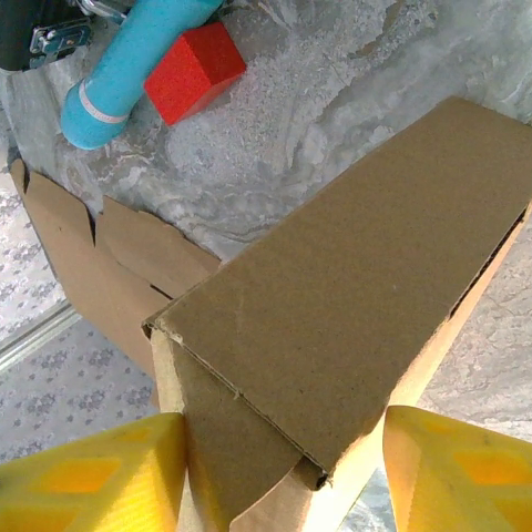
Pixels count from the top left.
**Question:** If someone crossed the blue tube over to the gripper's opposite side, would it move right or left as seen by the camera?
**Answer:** right

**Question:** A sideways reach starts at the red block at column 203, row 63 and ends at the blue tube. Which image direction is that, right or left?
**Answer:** left

